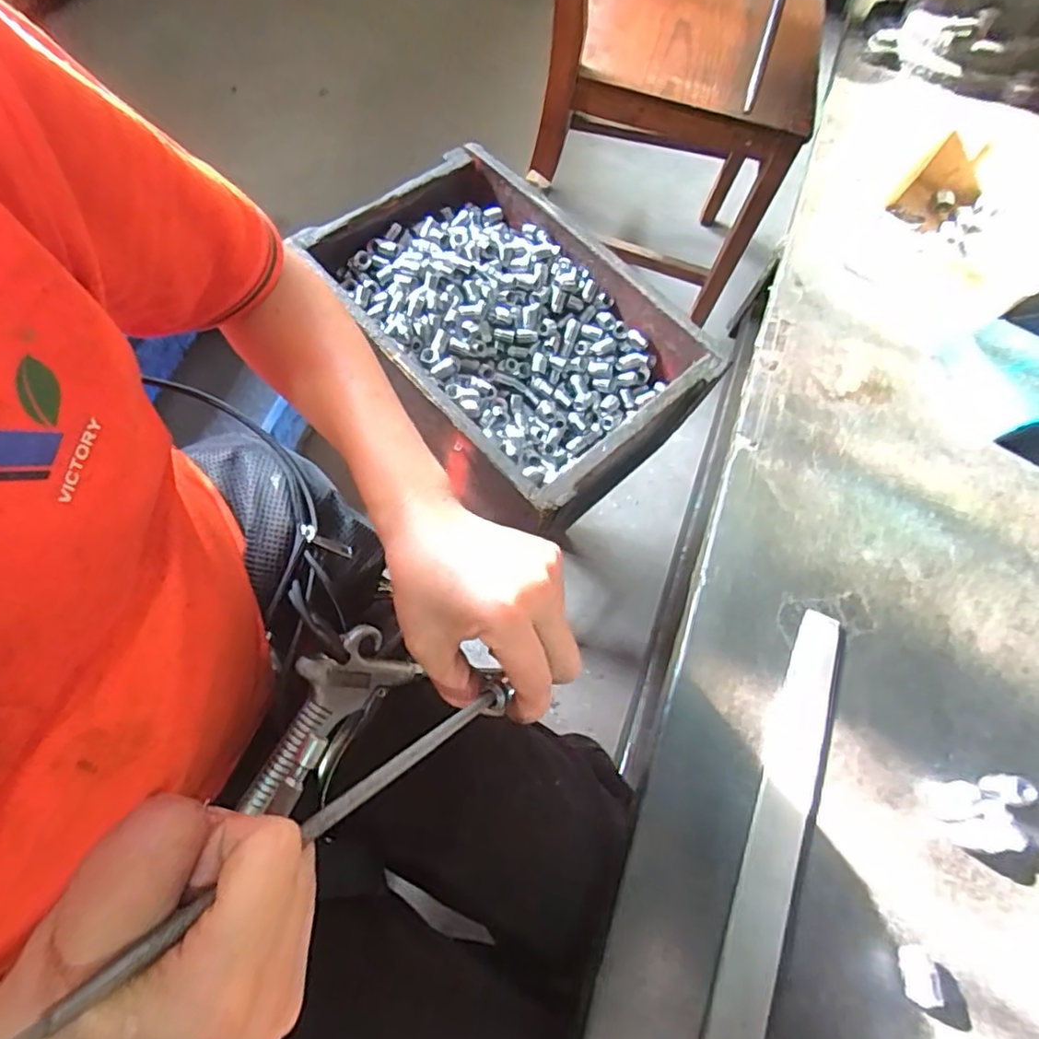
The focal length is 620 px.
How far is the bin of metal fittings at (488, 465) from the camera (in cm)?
59.6
